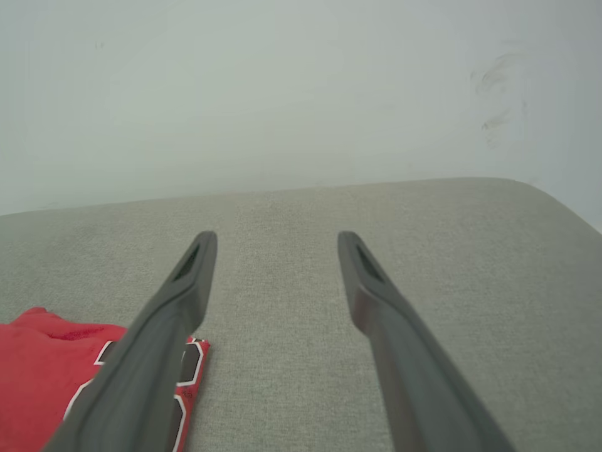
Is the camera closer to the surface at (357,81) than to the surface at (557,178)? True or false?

true

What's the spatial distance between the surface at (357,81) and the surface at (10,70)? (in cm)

72

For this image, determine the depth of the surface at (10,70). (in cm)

57

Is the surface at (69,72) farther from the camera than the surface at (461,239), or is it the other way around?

surface at (69,72)

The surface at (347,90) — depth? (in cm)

60

